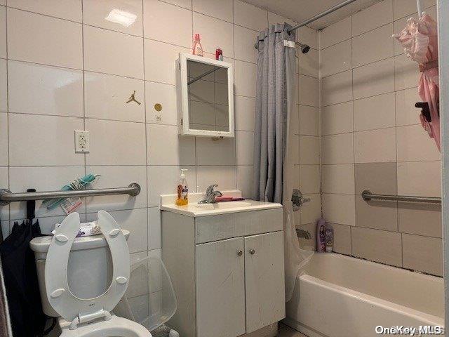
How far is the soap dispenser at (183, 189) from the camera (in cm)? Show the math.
Opposite edges: (182, 169), (182, 206)
Physical span ≈ 22.3 cm
Span in the image = 206 - 169 = 37 px
Focal length ≈ 290 px
Distance from the camera = focal length * physical span / span in the image = 290 * 22.3 / 37 = 174.8 cm
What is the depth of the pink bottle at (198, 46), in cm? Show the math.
Opposite edges: (197, 33), (197, 55)
Physical span ≈ 14.0 cm
Span in the image = 55 - 33 = 22 px
Distance from the camera = focal length * physical span / span in the image = 290 * 14.0 / 22 = 184.5 cm
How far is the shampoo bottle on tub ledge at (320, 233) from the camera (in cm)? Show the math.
Opposite edges: (321, 217), (321, 252)
Physical span ≈ 29.1 cm
Span in the image = 252 - 217 = 35 px
Distance from the camera = focal length * physical span / span in the image = 290 * 29.1 / 35 = 241.1 cm
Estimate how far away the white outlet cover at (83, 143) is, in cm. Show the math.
Opposite edges: (82, 130), (82, 153)
Physical span ≈ 11.7 cm
Span in the image = 153 - 130 = 23 px
Distance from the camera = focal length * physical span / span in the image = 290 * 11.7 / 23 = 147.5 cm
